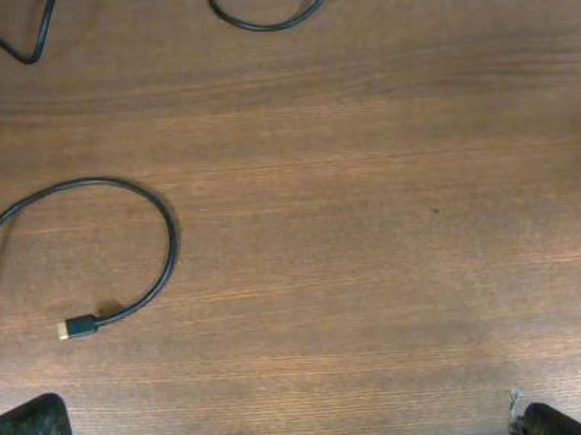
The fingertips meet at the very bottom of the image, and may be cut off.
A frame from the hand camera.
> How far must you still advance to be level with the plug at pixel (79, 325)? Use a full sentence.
The forward offset of the plug at pixel (79, 325) from the gripper's fingertips along the gripper's pointing direction is 23.7 cm.
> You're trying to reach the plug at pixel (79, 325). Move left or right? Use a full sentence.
To grasp the plug at pixel (79, 325), the jaws have to slide left.
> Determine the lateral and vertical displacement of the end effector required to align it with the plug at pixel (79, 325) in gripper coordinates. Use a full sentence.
Aligning the claw with the plug at pixel (79, 325) in the gripper's own frame takes 17.6 cm to the left and 13.7 cm down.
